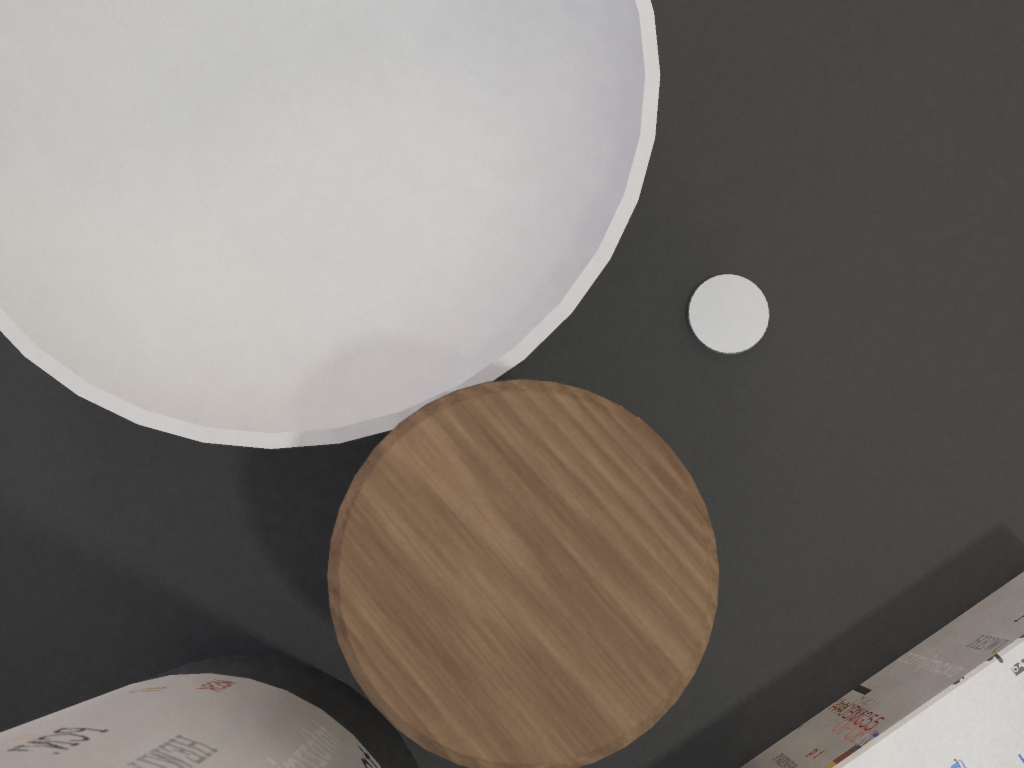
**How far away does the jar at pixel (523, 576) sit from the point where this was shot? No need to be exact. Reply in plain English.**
18 centimetres, roughly.

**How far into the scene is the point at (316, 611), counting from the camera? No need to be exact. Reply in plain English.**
It's roughly 28 centimetres from the lens.

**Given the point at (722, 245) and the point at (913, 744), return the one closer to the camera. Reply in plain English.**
Looks like the point at (913, 744).

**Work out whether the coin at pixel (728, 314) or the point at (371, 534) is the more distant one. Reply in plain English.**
Looks like the coin at pixel (728, 314).

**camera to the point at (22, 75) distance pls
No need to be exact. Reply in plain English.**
The camera is 27 centimetres from the point at (22, 75).

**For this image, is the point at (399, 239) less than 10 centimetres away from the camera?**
no

